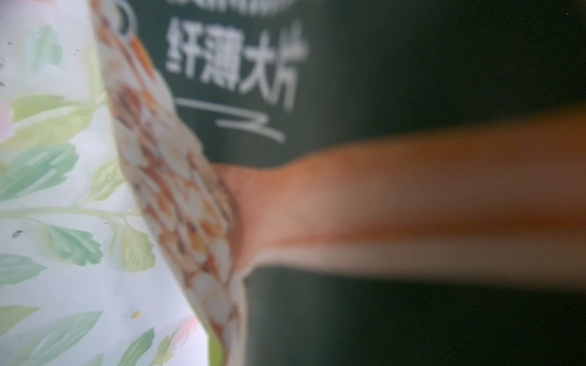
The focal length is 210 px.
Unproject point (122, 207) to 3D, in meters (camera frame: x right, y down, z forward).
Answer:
(-0.147, 0.020, 0.184)

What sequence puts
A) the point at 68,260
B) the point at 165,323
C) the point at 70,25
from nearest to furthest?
the point at 70,25, the point at 68,260, the point at 165,323

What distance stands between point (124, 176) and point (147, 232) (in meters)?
0.06

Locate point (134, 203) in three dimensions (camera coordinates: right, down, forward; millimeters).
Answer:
(-141, 17, 191)

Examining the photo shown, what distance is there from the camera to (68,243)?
16.0 cm

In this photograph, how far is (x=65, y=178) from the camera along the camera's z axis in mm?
151

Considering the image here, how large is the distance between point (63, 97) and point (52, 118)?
0.046 feet

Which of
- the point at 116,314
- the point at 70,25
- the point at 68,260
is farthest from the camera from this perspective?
the point at 116,314

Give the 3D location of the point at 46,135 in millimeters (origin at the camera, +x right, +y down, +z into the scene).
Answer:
(-157, -28, 140)

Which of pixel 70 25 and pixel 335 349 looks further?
pixel 70 25

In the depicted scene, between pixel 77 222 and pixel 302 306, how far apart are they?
0.622 ft

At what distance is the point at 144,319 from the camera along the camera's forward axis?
0.23 m

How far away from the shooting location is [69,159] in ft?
0.49

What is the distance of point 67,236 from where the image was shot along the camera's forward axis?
15.8 centimetres

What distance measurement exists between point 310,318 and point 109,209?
0.19 m

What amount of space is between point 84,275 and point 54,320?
0.03 metres

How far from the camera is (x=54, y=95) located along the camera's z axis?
0.456 feet

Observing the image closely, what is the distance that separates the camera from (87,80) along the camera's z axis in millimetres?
150

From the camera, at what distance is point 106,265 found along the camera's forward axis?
184mm

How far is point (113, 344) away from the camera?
0.668ft

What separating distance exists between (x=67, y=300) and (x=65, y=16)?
0.19 meters

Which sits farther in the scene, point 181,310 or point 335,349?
point 181,310

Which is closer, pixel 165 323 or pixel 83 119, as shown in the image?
pixel 83 119
